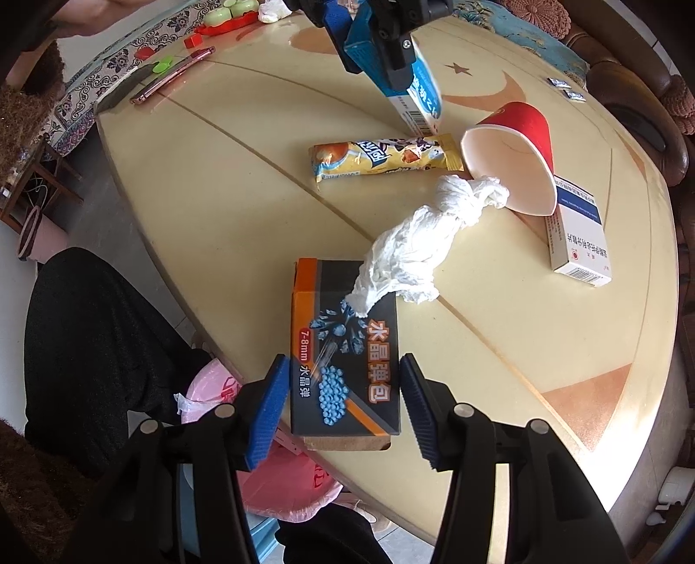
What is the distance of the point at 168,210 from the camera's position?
7.21 inches

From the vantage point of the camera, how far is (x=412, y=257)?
0.125 meters

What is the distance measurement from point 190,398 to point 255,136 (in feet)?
1.156

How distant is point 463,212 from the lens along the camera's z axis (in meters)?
0.134

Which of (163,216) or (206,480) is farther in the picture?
(163,216)

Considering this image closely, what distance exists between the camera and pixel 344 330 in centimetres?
12.2

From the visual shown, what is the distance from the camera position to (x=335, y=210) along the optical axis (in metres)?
0.173

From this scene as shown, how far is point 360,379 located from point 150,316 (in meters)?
0.434

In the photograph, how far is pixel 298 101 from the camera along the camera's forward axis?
0.211 metres

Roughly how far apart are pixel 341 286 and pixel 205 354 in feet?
1.659

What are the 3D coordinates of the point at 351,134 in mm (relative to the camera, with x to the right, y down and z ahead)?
(6, -131, 193)

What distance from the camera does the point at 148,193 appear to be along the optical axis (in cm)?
19.2

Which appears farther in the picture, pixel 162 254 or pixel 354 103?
pixel 354 103

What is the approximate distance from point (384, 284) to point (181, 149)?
24.5 centimetres

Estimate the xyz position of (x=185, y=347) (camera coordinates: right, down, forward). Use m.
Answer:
(-0.309, 0.105, 0.449)

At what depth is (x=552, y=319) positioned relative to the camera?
5.72 inches

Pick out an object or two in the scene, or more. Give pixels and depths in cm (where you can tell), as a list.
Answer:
- tipped red cup (517, 152): 18.1 cm
- blue box (423, 102): 14.4 cm
- twisted tissue (417, 243): 12.6 cm
- yellow wrapper (382, 159): 16.0 cm
- white box (577, 230)
- table (208, 208): 18.0 cm

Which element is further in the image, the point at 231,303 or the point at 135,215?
the point at 135,215
